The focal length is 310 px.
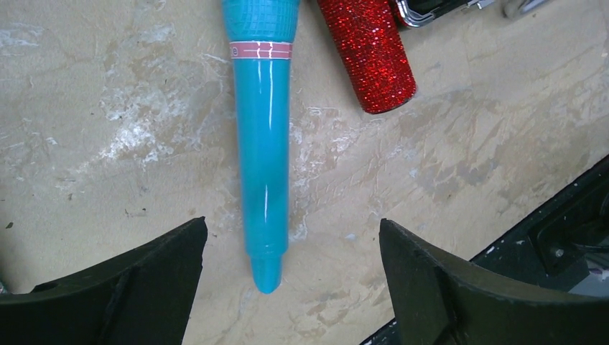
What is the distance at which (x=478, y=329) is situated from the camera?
0.213 ft

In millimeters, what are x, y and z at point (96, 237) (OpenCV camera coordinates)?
(-145, 42, 208)

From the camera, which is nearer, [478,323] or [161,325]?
[478,323]

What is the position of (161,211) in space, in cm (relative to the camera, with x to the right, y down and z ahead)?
(-10.4, 2.6, 21.5)

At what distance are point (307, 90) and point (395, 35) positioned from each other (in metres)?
0.068

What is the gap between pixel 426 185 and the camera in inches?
10.60

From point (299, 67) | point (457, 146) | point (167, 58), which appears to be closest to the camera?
point (167, 58)

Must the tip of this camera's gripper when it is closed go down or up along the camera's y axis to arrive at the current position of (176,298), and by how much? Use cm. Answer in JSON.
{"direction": "down", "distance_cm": 2.1}

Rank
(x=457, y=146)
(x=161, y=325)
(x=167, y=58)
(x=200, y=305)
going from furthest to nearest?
(x=457, y=146)
(x=200, y=305)
(x=167, y=58)
(x=161, y=325)

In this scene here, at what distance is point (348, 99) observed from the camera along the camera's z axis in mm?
230

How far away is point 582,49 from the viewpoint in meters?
0.275

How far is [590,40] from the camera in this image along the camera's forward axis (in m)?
0.274

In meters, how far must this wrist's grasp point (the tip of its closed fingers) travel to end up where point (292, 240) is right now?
0.105

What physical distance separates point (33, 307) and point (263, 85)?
14.5 centimetres

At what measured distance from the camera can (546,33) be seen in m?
0.260

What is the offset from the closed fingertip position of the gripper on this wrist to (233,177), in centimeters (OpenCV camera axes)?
(-4.6, -2.2, 7.4)

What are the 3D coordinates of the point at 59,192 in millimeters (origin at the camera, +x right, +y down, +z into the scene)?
(-160, 11, 195)

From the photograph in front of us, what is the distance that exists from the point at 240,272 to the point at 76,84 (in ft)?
0.550

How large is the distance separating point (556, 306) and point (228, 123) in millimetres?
198

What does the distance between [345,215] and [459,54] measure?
15.8 cm

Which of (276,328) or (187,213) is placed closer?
(187,213)

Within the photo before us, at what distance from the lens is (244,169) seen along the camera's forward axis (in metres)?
0.197

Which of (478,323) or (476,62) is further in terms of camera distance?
(476,62)

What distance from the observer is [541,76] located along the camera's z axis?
0.889 ft

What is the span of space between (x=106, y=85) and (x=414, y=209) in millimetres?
248

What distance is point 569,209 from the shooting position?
0.311 meters

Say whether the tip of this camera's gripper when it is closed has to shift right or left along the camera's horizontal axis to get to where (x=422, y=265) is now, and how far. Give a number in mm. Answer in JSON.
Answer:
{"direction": "right", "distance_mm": 43}
